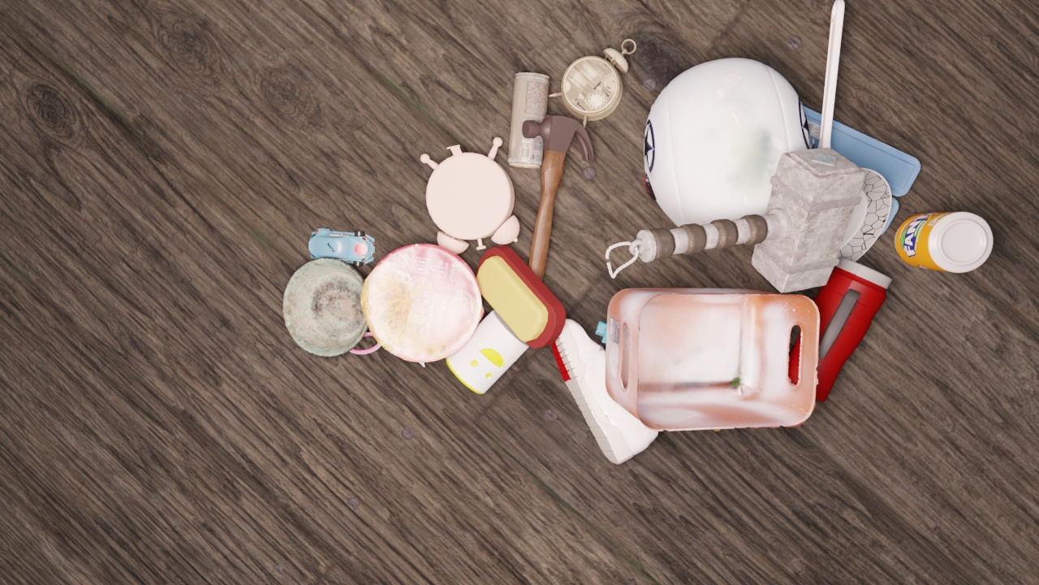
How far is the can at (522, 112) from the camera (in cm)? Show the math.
Endpoints: (532, 72), (524, 168)
Physical size ≈ 14.5 cm
Size in pixels = √((532 − 524)² + (168 − 72)²) = 96 px
Focal length ≈ 740 px
Distance from the camera = focal length × physical size / size in pixels = 740 × 14.5 / 96 = 111.8 cm
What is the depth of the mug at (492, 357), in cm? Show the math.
Endpoints: (510, 329), (460, 382)
Physical size ≈ 11.2 cm
Size in pixels = √((510 − 460)² + (382 − 329)²) = 73 px
Distance from the camera = focal length × physical size / size in pixels = 740 × 11.2 / 73 = 113.5 cm
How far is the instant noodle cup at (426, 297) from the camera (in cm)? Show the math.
Endpoints: (361, 304), (482, 304)
Physical size ≈ 18.8 cm
Size in pixels = 482 − 361 = 121 px
Distance from the camera = focal length × physical size / size in pixels = 740 × 18.8 / 121 = 115.0 cm
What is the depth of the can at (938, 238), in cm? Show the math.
Endpoints: (895, 240), (993, 240)
Physical size ≈ 13.4 cm
Size in pixels = 993 − 895 = 98 px
Distance from the camera = focal length × physical size / size in pixels = 740 × 13.4 / 98 = 101.2 cm
